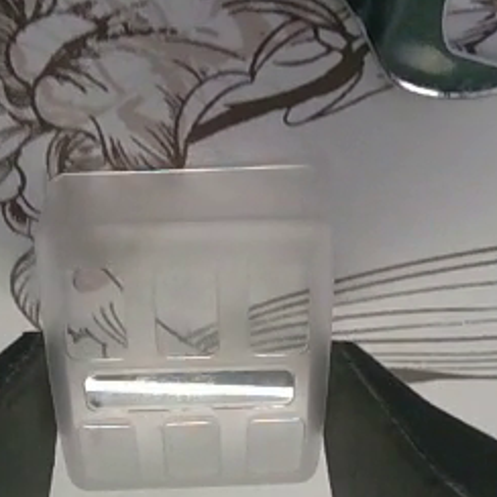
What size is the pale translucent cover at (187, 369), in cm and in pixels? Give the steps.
Real span ≈ 6.1 cm
Opposite edges: (181, 172), (191, 485)
Apparent span = √((191 - 181)² + (485 - 172)²) = 313 px
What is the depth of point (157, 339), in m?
0.14
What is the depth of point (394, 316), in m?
0.16
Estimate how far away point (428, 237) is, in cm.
15.2
